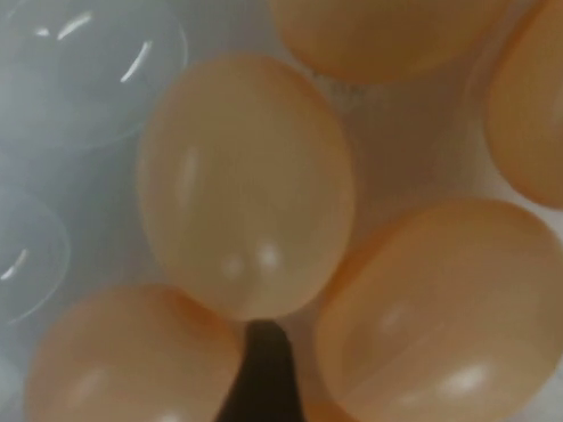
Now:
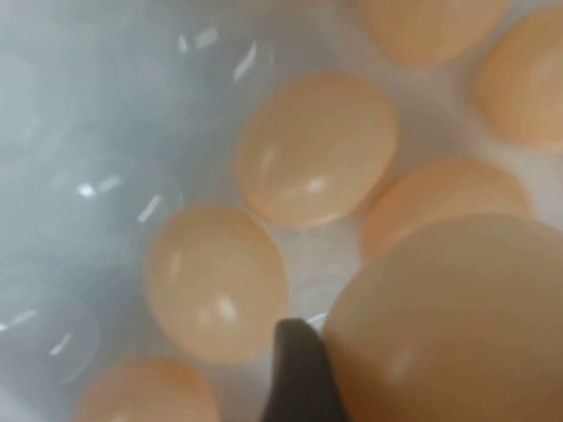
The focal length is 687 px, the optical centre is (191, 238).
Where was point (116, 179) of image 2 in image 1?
[87, 17]
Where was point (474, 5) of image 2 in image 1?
out of view
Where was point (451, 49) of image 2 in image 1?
out of view
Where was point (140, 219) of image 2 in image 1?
[124, 79]
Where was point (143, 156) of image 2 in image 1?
out of view
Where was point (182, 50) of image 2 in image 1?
out of view
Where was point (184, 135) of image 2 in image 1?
out of view
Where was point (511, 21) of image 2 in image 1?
out of view
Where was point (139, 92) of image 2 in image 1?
out of view
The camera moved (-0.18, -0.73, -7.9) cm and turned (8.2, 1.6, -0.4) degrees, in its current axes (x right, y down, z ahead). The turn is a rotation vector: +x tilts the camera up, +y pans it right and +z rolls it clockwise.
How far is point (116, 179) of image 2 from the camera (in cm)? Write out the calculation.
Match in image 1: (87, 17)
Lens distortion: small
Corrected for the turn = (87, 17) rotated by (-8.2, -1.6, 0.4) degrees = (72, 120)
Shift in y = 120 − 179 = -59 px
Pixels from centre = 120 − 238 = -118 px
Depth = (focal length × move down − pixels from centre × move ahead) ÷ shift = (687 × (-0.73) − (-118) × (-7.9)) ÷ (-59) = (-501.51 − 932.2) ÷ (-59) = -1433.71 ÷ (-59) = 24.3 cm
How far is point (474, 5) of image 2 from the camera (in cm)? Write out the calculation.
Match in image 1: out of view, so can't triangulate
Depth ≈ 20.0 cm
